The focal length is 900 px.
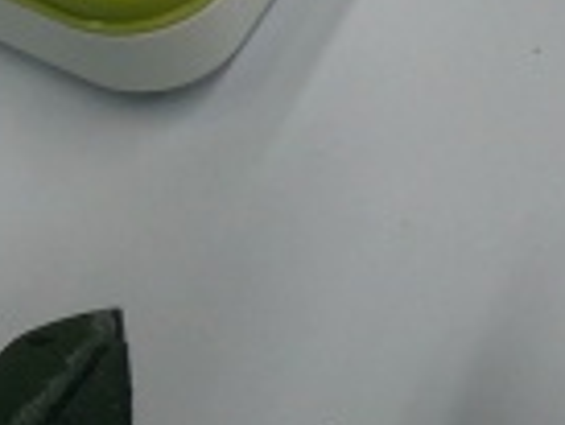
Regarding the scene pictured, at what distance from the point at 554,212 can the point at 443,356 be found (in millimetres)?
40

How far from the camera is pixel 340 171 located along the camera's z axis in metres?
0.192

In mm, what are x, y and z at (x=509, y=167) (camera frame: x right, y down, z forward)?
(49, -9, 189)

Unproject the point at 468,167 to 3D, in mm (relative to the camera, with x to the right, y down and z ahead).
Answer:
(40, -9, 190)

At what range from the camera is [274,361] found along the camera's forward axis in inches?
6.85

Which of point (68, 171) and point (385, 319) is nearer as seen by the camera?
point (385, 319)

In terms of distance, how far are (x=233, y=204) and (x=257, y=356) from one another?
1.34 inches

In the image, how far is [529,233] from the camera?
18.2cm

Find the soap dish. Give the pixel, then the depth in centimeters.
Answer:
(109, 10), 17.2 centimeters

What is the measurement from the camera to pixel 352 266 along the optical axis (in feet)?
0.597

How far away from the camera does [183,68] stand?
0.611 feet

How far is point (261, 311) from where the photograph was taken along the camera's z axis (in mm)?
179

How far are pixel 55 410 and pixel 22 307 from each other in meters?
0.110

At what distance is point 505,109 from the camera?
0.196 m

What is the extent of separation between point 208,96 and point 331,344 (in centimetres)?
6.4

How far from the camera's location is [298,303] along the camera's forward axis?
0.588 ft
